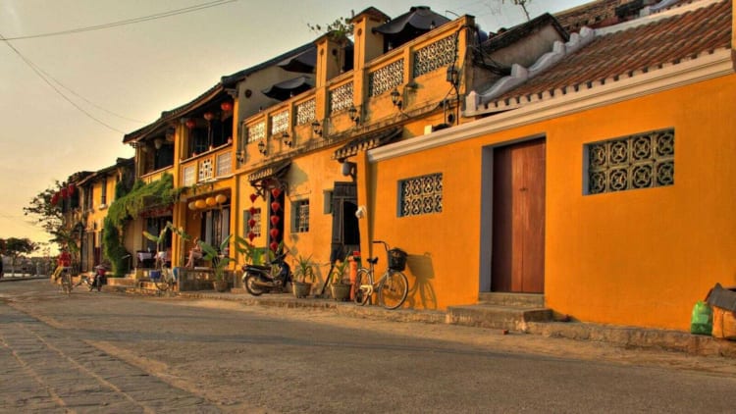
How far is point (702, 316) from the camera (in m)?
6.855
